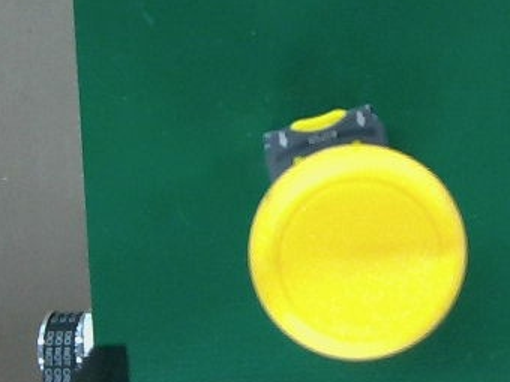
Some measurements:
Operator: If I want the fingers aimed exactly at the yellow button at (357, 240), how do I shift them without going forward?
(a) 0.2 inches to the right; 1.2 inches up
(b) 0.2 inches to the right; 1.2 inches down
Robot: a
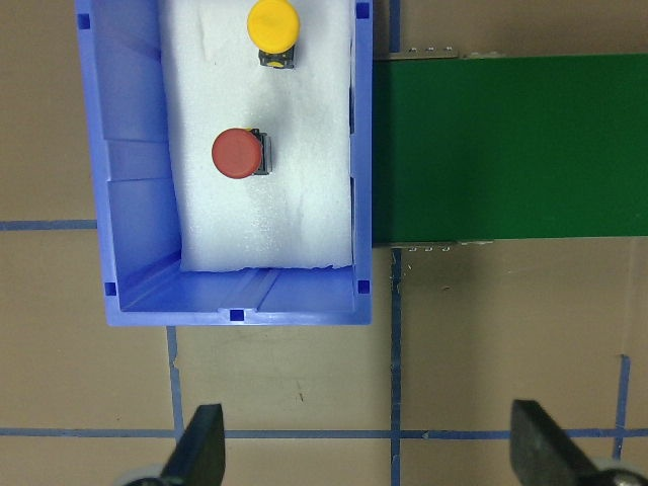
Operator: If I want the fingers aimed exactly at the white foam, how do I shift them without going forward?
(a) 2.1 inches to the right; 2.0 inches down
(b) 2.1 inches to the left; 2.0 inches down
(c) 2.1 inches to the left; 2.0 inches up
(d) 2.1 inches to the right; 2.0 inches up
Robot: c
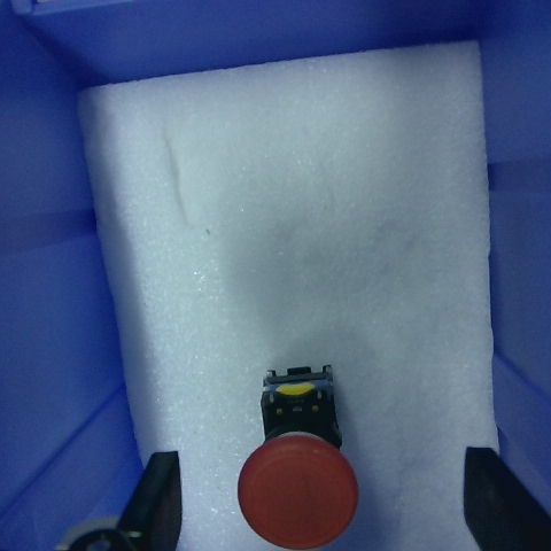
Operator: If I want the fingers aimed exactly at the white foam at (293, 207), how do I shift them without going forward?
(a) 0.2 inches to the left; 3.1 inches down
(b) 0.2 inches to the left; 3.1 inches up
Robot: b
